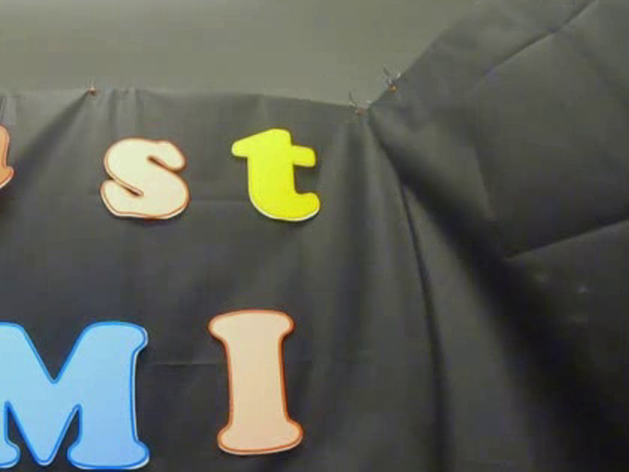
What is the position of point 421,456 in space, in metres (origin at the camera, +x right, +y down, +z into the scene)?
(0.234, 0.437, 0.817)

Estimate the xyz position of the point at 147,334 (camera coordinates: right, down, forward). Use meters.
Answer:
(-0.298, 0.199, 0.803)

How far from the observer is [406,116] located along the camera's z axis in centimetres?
109.8

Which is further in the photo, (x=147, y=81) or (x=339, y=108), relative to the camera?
(x=147, y=81)

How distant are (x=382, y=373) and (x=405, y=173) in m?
0.493

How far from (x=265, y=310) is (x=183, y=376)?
0.695 ft

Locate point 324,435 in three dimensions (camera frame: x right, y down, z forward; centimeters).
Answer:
(3.6, 40.2, 81.7)

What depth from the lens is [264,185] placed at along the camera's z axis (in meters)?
1.047

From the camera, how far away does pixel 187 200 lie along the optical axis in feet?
3.207

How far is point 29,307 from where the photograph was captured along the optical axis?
745 mm

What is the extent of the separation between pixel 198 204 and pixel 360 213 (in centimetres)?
34.4

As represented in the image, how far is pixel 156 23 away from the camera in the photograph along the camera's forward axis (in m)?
2.115

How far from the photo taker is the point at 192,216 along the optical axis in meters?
0.961

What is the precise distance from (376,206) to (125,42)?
183.3 cm

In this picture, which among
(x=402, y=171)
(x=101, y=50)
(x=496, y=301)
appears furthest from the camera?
(x=101, y=50)

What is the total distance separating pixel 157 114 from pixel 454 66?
2.270 ft

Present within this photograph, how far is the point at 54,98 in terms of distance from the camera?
1.024 metres

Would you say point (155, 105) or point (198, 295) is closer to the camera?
point (198, 295)

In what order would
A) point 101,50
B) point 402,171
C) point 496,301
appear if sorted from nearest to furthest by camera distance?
1. point 496,301
2. point 402,171
3. point 101,50

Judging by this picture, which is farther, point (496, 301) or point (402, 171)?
point (402, 171)

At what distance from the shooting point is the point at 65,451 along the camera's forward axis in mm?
646

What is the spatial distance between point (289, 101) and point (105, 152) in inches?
19.63

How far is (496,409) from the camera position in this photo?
2.445 ft
